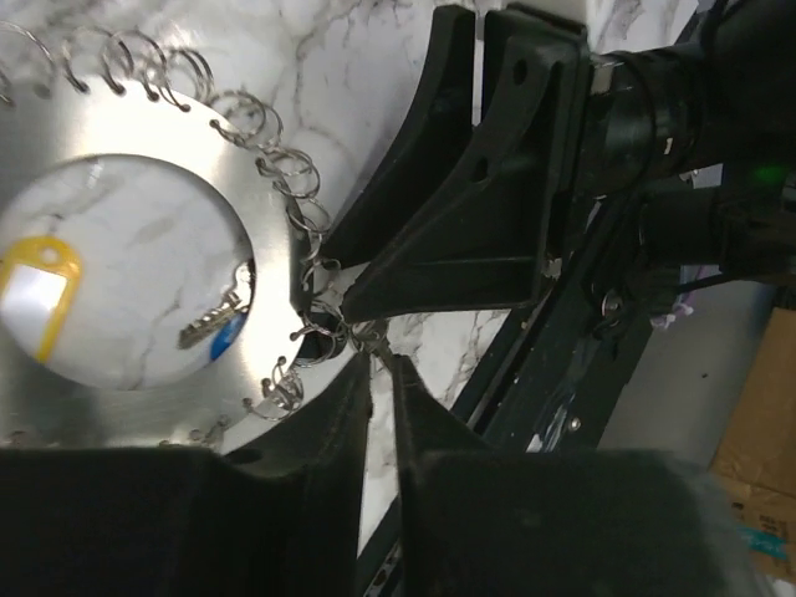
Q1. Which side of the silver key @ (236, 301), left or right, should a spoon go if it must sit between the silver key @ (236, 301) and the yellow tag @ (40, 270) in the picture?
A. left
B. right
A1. A.

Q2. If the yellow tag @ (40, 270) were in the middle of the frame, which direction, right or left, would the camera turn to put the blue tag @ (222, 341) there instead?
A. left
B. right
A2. B.

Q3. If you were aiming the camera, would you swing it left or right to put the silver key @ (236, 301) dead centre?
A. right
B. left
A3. B.

